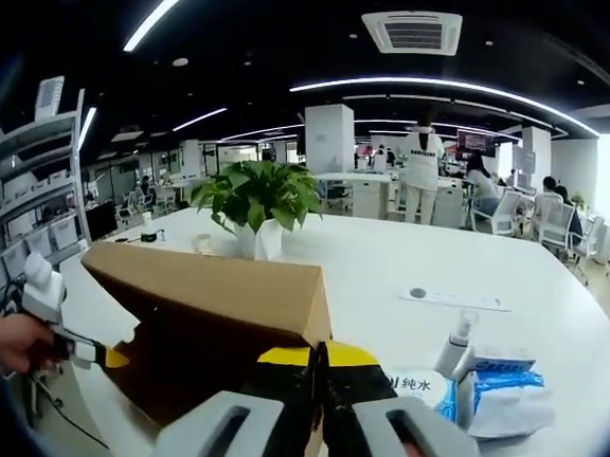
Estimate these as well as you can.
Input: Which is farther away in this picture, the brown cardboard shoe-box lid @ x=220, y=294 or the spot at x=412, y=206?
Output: the spot at x=412, y=206
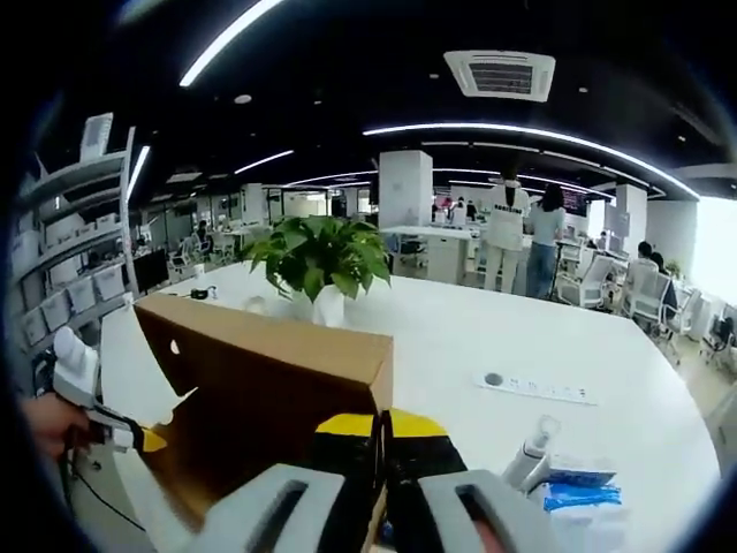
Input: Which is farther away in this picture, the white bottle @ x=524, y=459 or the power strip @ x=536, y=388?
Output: the power strip
